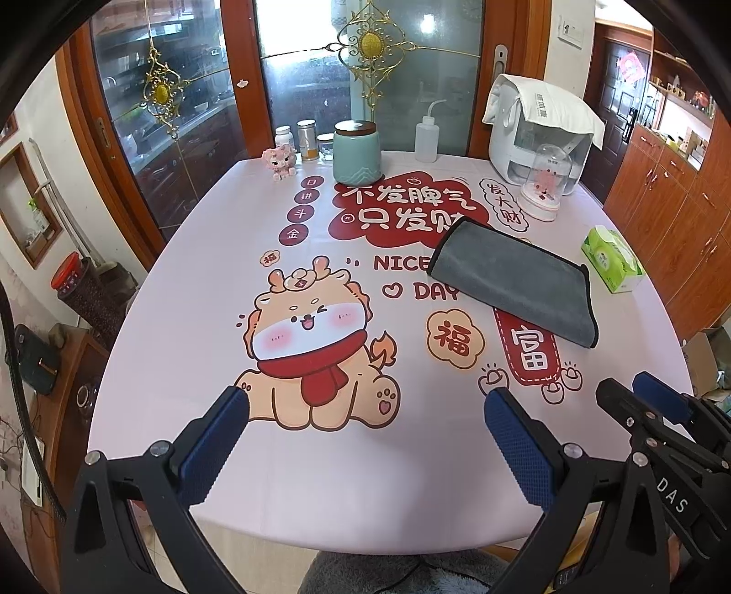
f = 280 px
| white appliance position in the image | <525, 136> |
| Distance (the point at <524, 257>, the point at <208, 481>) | 0.527 m |
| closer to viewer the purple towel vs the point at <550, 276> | no purple towel in view |
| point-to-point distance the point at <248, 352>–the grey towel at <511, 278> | 0.412 m |
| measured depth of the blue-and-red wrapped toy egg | no blue-and-red wrapped toy egg in this image |
